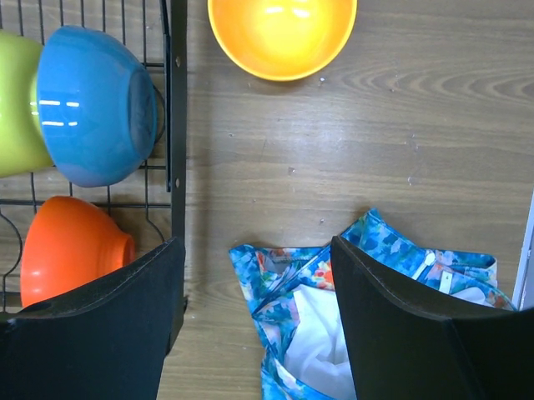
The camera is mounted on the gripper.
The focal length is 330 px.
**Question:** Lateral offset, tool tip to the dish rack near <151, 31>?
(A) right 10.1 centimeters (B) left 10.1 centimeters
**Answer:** (B)

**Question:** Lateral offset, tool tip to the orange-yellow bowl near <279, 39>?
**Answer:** Right 1.6 centimeters

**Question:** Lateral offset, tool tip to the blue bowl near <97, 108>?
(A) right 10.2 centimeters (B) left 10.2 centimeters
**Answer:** (B)

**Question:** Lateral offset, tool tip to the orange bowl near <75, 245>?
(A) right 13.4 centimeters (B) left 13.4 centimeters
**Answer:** (B)

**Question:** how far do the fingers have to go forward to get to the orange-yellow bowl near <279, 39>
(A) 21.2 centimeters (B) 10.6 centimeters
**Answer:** (A)

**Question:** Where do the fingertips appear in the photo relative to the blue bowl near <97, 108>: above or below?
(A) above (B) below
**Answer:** (B)

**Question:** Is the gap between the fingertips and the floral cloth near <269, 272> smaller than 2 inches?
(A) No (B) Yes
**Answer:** (A)

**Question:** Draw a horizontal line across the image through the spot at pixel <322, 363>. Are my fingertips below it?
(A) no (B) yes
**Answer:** (A)

